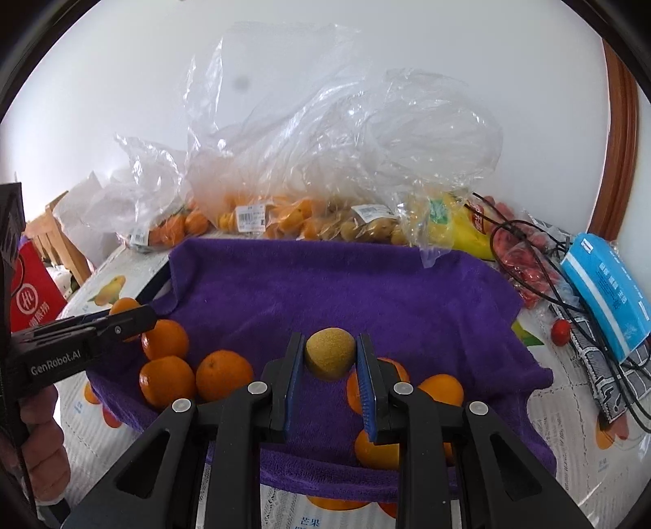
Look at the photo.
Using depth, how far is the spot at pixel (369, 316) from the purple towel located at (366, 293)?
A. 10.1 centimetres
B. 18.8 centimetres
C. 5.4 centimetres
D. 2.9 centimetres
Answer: D. 2.9 centimetres
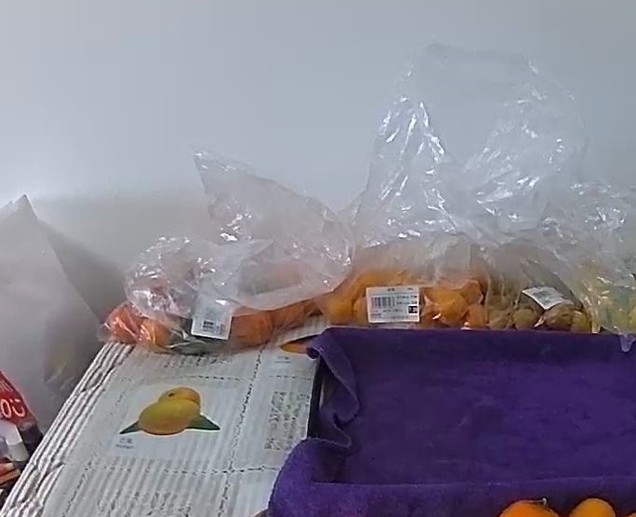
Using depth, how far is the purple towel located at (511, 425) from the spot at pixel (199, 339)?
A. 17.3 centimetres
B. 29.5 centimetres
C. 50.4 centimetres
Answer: B. 29.5 centimetres
